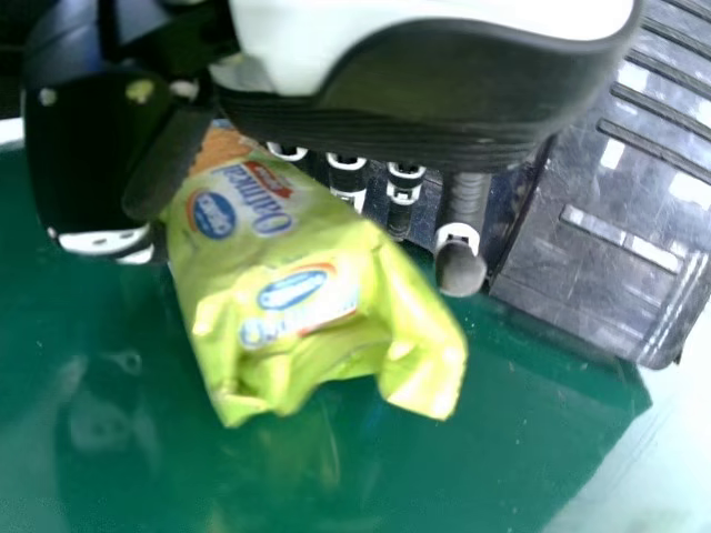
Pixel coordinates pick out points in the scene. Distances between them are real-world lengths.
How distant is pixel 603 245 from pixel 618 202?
21 mm

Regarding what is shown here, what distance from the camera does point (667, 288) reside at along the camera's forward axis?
161 millimetres

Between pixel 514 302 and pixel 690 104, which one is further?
pixel 514 302

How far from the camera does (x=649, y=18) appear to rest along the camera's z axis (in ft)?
0.448

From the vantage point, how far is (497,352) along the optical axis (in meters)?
0.177

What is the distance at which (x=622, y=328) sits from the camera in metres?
0.174

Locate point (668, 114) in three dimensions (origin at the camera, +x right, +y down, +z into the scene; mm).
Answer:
(132, -56, 144)

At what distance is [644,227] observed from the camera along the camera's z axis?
16.0cm

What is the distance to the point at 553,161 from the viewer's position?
17.3 cm

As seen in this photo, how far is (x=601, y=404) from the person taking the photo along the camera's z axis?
6.27 inches

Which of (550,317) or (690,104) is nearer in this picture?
(690,104)

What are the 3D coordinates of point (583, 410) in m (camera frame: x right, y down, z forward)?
(0.094, 0.075, 0.153)

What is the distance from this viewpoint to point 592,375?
179mm

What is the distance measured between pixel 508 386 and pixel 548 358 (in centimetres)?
4.1

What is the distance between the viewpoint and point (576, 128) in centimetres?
16.4

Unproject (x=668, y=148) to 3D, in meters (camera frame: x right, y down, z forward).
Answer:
(0.133, -0.041, 0.147)

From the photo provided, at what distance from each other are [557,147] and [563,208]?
1.12 inches

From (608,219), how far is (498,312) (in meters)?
0.076

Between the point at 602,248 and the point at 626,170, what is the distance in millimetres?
38
